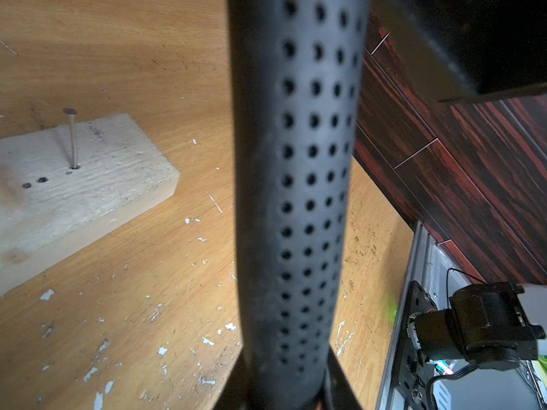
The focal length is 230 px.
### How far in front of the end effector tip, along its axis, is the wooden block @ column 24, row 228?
6.2 centimetres.

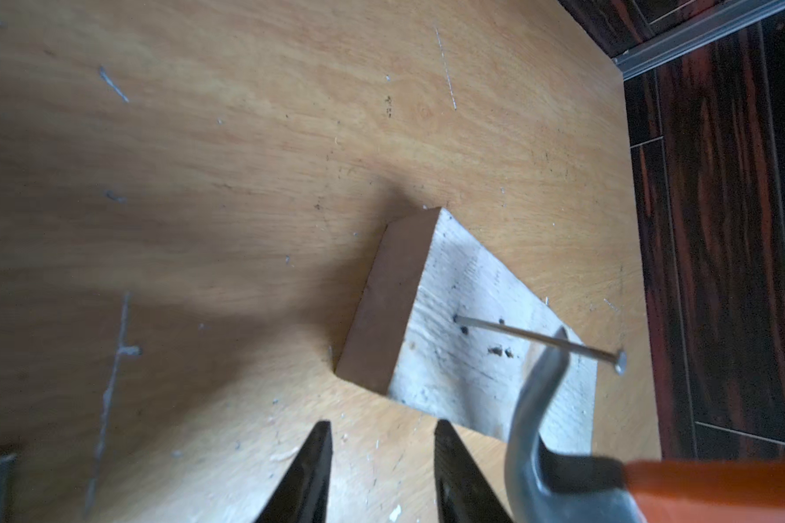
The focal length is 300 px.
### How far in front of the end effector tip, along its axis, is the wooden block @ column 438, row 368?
2.8 centimetres.

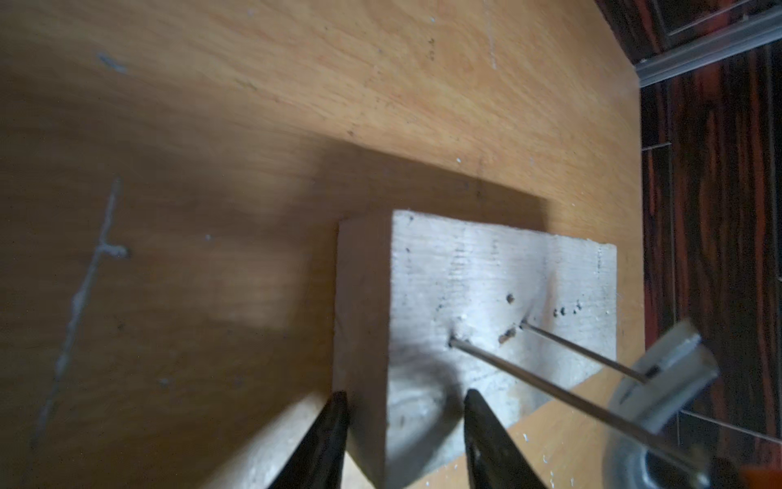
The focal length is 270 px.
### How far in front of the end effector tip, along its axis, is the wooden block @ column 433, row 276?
1.2 centimetres.

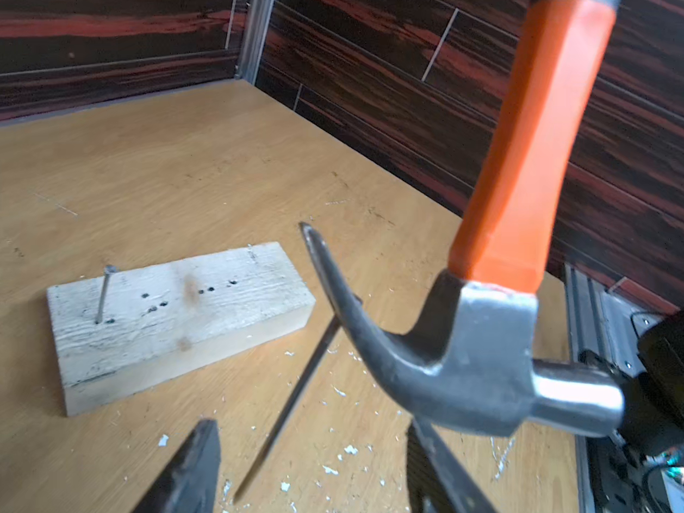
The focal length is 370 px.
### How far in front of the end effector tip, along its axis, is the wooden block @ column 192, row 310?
16.6 centimetres.

